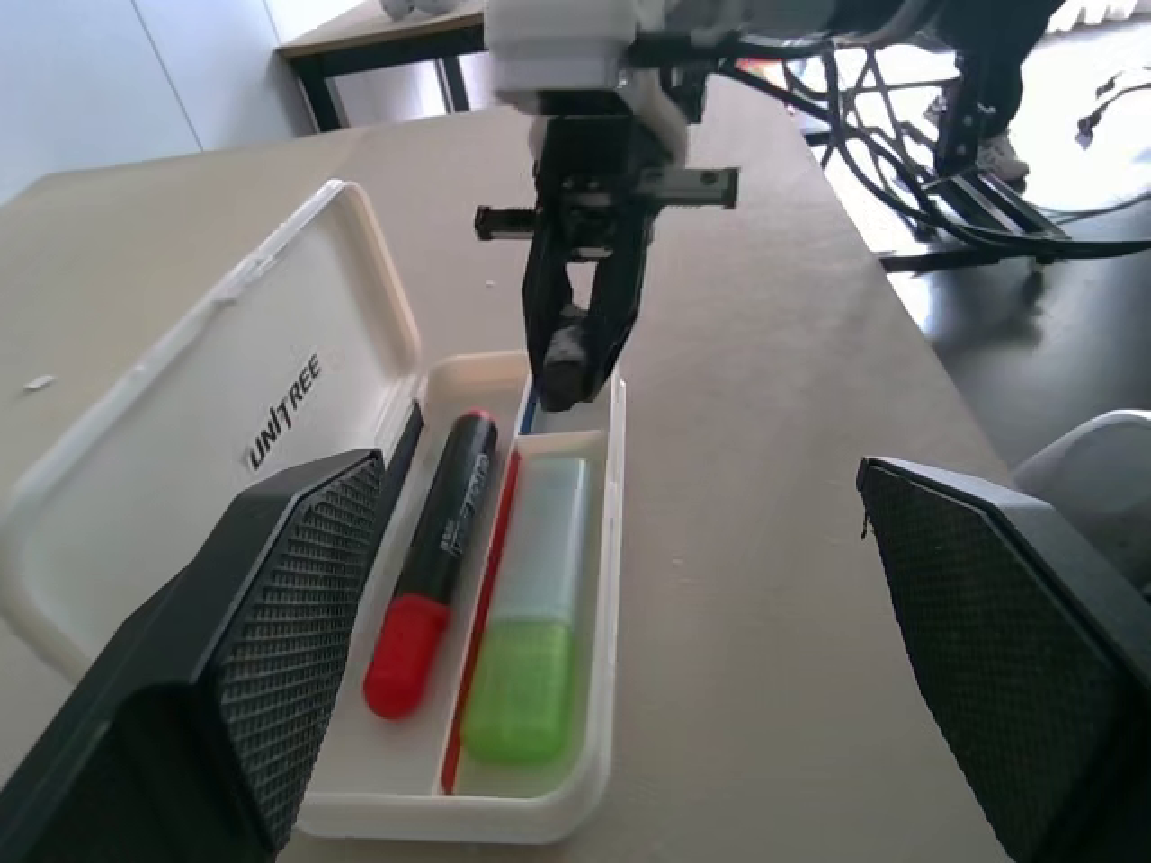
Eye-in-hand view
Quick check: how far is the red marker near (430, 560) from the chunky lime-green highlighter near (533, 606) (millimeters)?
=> about 39 mm
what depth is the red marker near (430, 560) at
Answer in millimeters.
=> about 224 mm
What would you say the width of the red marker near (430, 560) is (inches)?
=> about 0.7 in
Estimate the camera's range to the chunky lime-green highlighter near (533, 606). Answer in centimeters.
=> about 20.7 cm
